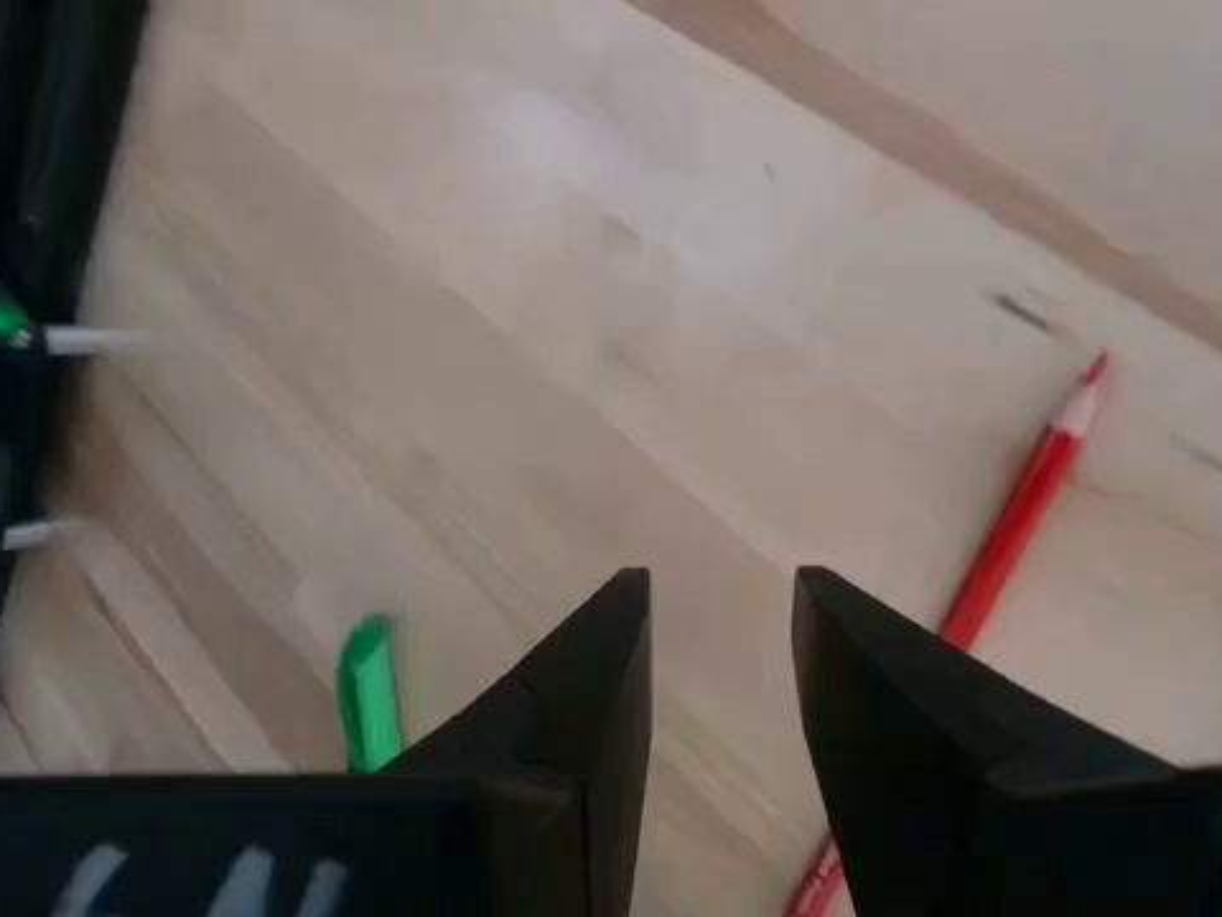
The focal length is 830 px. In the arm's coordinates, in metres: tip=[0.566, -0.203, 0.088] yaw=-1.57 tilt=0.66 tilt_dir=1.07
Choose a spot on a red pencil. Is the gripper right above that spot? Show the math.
Red pencil: pixel (1037, 485)
Spot straight below the gripper: (917, 525)
Gap right in the image ≈ 0.024 m
Gap up in the image ≈ 0.010 m
Image right, in the arm's axes = (cos(yaw), sin(yaw)) = (cos(-1.57), sin(-1.57)) = (0.001, -1.000)
Image up, in the arm's axes = (-sin(yaw), cos(yaw)) = (1.000, 0.001)
Move = gap right × image right + gap up × image up = 0.024 × (0.001, -1.000) + 0.010 × (1.000, 0.001) = (0.010, -0.024) m
Target = tip + move = (0.566, -0.203) + (0.010, -0.024) = (0.576, -0.227) m
Length of the move = √(0.010² + (-0.024)²) = 0.026 m
Lined up (within 0.02 m)? 0.026 ≥ 0.02, so no
